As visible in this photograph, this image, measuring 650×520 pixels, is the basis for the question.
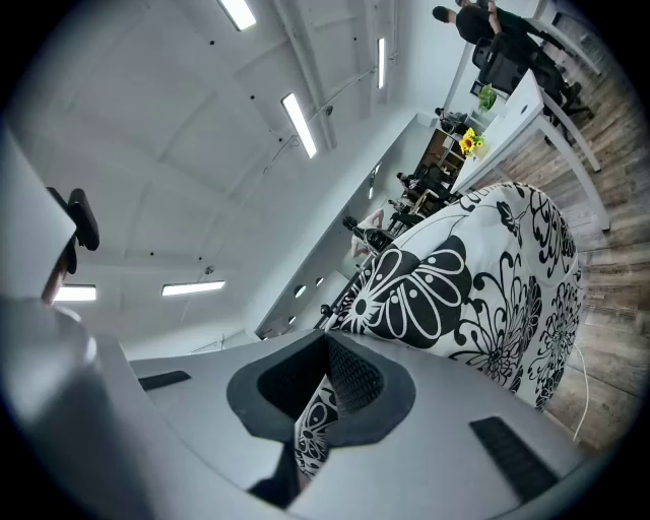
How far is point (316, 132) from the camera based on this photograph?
3174 millimetres

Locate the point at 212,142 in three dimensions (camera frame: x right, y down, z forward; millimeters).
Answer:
(-1826, -1856, 1799)

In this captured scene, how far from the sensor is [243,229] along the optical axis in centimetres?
344.1

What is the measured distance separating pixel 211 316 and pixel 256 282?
1634 mm

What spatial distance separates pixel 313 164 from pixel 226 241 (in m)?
3.070

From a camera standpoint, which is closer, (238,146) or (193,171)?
(193,171)

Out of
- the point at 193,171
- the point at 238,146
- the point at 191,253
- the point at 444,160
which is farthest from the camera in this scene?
the point at 444,160

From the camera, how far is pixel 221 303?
3933 mm

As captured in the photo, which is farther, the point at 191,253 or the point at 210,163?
the point at 191,253

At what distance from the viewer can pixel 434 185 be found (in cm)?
252.5

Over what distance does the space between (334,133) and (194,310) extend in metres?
5.949

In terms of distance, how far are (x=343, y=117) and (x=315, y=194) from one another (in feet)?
7.597

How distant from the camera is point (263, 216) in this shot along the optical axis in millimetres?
3733

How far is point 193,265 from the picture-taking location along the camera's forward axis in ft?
9.502

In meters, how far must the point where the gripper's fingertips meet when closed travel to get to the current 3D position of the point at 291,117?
2.601

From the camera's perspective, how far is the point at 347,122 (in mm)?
3515

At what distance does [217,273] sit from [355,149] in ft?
16.611

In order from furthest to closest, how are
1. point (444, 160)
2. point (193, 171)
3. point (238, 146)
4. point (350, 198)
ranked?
point (444, 160) → point (350, 198) → point (238, 146) → point (193, 171)

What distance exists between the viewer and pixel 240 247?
12.105 ft

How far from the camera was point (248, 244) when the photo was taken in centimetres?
385.0

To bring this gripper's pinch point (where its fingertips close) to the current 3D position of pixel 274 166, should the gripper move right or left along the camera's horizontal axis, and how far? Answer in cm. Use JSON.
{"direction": "left", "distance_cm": 114.3}

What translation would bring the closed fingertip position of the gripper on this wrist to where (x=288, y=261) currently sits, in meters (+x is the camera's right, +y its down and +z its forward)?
(-0.975, 0.054, 3.906)

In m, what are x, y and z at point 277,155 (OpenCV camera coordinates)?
(-0.780, -1.648, 2.169)

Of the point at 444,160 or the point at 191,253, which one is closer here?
the point at 191,253

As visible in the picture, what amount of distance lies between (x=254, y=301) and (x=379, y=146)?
18.784 ft

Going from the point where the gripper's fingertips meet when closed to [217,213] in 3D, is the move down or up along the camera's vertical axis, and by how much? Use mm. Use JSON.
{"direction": "up", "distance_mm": 968}

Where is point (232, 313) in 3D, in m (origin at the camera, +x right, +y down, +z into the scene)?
(-2.969, 1.769, 4.273)
